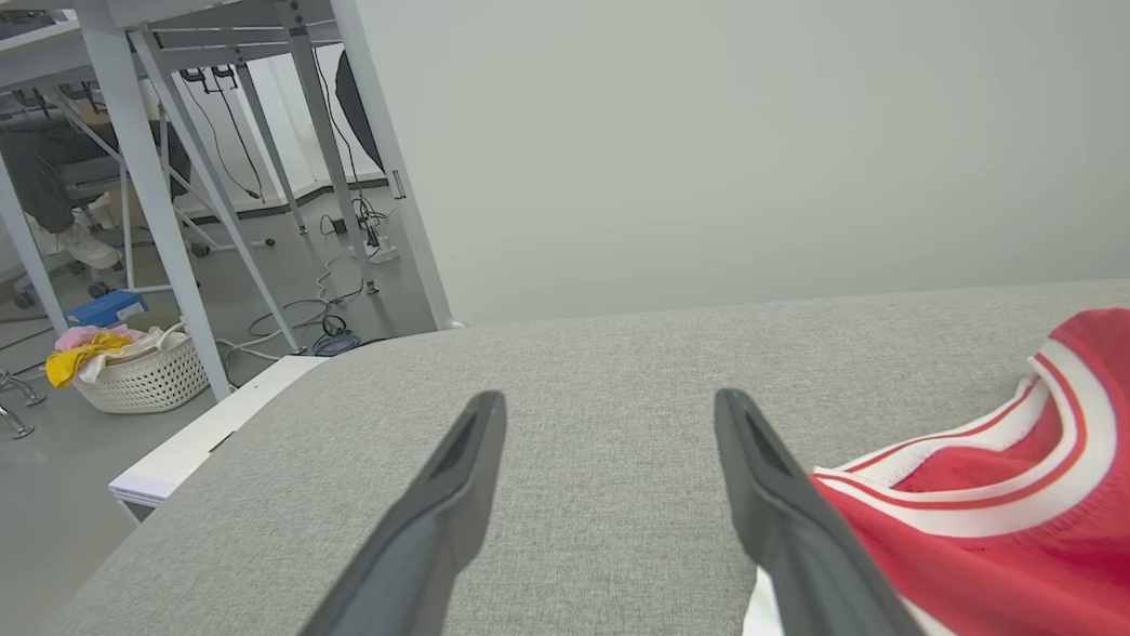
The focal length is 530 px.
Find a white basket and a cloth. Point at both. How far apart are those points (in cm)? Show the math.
White basket: pixel (153, 380), depth ≈ 112.7 cm
Cloth: pixel (66, 360), depth ≈ 106.7 cm
Difference in the image plane ≈ 15.3 cm
Depth difference = 112.7 - 106.7 = 6.0 cm
Distance = sqrt(difference in the image plane^2 + depth difference^2) = sqrt(15.3^2 + 6.0^2) = 16.4 cm
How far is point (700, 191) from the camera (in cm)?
61.2
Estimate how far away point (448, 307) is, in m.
0.75
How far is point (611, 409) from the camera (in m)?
0.32
